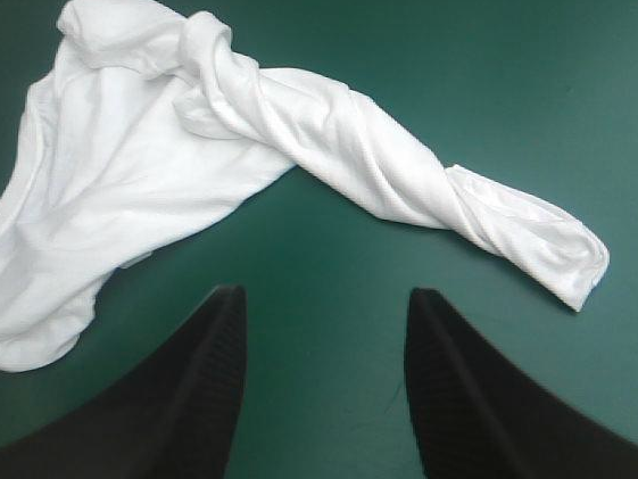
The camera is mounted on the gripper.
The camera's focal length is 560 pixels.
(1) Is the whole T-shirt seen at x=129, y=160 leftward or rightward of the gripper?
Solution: The answer is left.
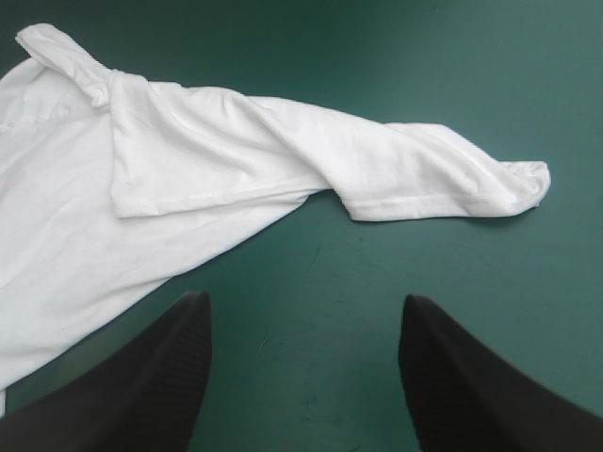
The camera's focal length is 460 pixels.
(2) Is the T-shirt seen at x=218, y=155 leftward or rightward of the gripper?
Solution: The answer is left.
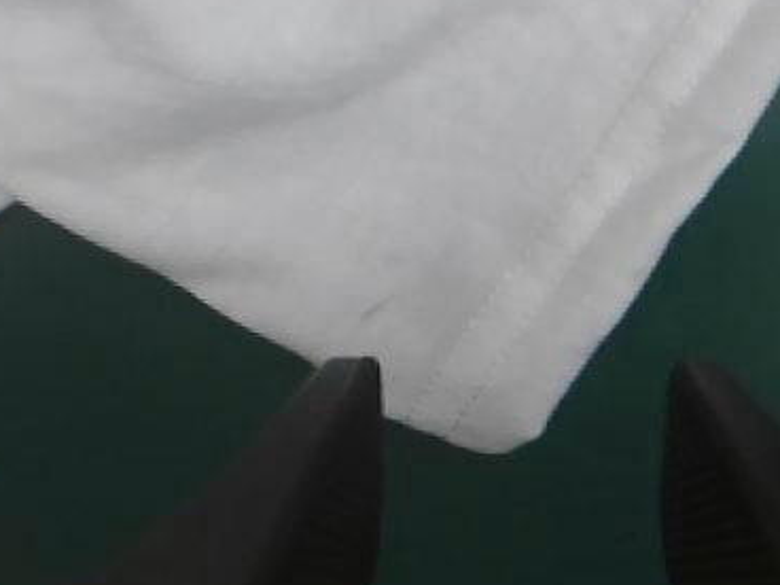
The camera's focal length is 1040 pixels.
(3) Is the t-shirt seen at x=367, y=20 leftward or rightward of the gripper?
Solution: The answer is left.
